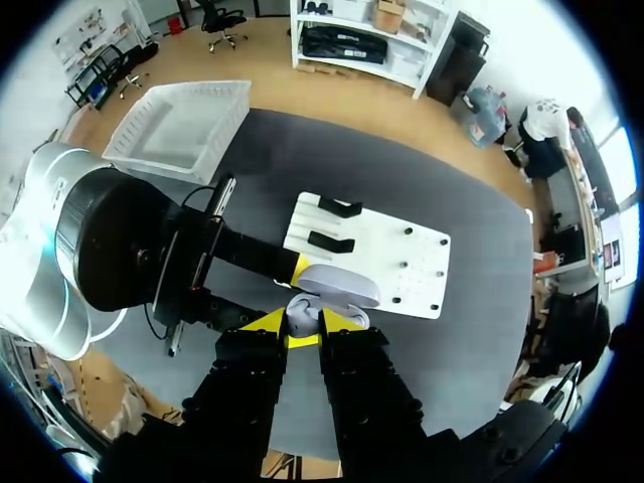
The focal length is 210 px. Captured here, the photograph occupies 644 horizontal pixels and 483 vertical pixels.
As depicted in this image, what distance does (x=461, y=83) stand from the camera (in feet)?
3.920

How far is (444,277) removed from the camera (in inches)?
12.99

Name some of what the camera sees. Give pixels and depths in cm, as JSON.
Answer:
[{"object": "pale open box", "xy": [182, 130], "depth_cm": 40.3}, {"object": "white earbud case", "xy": [337, 287], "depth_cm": 11.0}]

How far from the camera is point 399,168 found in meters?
0.391

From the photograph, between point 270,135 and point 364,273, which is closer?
point 364,273

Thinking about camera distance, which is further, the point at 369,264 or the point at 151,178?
the point at 151,178

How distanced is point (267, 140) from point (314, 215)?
0.633ft

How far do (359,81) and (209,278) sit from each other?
1930 millimetres

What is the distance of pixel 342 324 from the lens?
9.3 centimetres

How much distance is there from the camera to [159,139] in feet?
1.305

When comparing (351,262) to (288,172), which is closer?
(351,262)

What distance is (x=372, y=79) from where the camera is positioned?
1.498 meters

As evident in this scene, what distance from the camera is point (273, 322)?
0.091 m

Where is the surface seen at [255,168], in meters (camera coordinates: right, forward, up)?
(-0.104, 0.380, 0.124)

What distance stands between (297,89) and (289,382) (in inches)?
71.22

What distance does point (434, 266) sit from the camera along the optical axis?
33.5cm

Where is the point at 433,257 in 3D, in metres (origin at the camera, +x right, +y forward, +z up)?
(0.222, 0.339, -0.041)

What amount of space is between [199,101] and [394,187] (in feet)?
1.658
